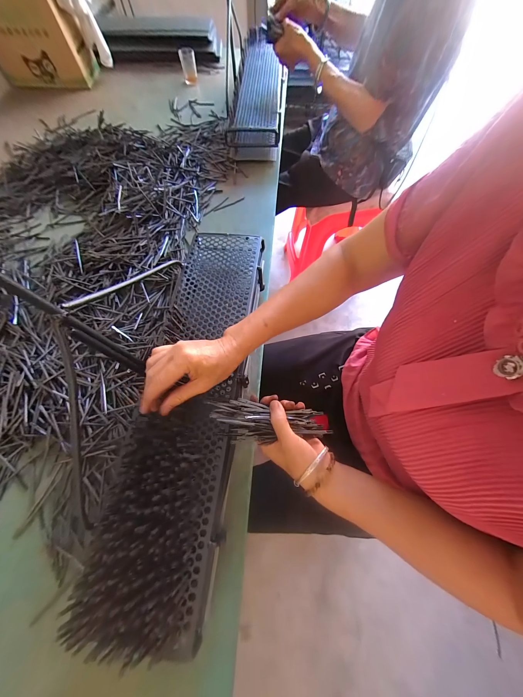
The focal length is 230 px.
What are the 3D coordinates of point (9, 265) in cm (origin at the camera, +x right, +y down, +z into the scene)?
(-59.5, -19.6, 54.3)

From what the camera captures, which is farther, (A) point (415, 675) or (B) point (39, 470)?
(A) point (415, 675)

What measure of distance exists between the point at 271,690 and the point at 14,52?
2.329m

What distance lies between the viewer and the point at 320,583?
75.2cm

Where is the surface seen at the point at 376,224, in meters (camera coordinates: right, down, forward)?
(0.146, -0.157, 0.292)

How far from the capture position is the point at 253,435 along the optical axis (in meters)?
0.308

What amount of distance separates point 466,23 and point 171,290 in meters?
0.799

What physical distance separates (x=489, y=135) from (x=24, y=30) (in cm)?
148.6

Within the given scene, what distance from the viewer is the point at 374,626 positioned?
0.737 metres

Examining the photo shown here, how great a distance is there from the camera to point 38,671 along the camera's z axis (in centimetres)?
29.6

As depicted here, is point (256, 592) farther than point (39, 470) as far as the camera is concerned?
Yes

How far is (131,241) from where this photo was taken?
0.525 m

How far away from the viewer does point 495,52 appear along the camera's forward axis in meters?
0.506

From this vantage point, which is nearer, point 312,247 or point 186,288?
point 186,288

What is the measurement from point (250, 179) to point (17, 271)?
635 mm

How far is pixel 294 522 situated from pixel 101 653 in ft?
0.990

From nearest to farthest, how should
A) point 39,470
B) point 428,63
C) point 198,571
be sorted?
point 198,571 < point 39,470 < point 428,63

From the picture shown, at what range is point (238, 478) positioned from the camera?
369 millimetres

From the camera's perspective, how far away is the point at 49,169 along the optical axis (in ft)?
2.147

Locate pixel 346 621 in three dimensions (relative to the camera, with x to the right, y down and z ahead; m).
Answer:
(0.273, 0.877, 0.739)

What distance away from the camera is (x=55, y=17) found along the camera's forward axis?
31.16 inches

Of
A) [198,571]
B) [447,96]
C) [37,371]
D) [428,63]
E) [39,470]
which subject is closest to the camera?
[198,571]

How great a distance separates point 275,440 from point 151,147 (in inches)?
34.73
